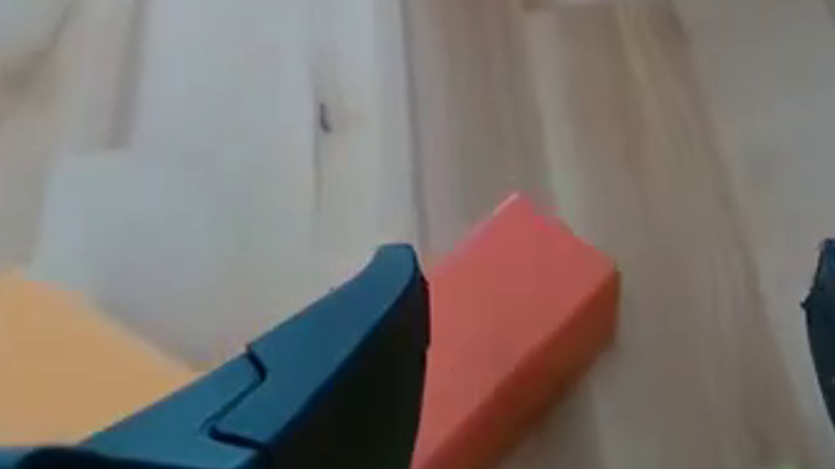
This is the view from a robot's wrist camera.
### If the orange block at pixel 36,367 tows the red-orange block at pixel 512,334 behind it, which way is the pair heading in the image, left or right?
left

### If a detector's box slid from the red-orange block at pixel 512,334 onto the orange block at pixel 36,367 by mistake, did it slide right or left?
left

